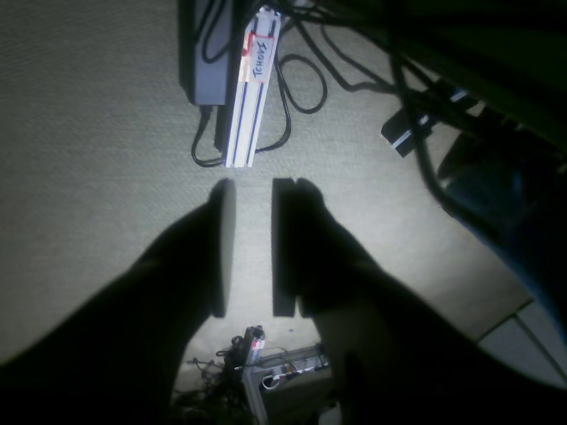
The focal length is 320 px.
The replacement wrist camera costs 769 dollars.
**If I'm looking through this camera, how far away is the spot at (253, 88)? Reply in plain English.**
The spot at (253, 88) appears at a camera distance of 54.6 cm.

**Not the pixel distance, the real one: how far is the point at (196, 188) from the spot at (253, 88)? Reply in plain English.**
Straight-line distance, the point at (196, 188) to the spot at (253, 88): 28.6 cm.

**Tell me the distance between the point at (86, 37) and the point at (44, 149). Reply in plain English.**
Measured in 3D, the distance from the point at (86, 37) to the point at (44, 149) is 22.6 cm.

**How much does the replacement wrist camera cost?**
The replacement wrist camera costs 769 dollars.

**Is the point at (44, 149) more than 32 cm from where the picture was taken?**
yes

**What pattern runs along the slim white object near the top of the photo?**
Dark blue lengthwise stripes

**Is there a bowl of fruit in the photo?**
No, there is no bowl of fruit in view.

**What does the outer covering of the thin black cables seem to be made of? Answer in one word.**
Plastic

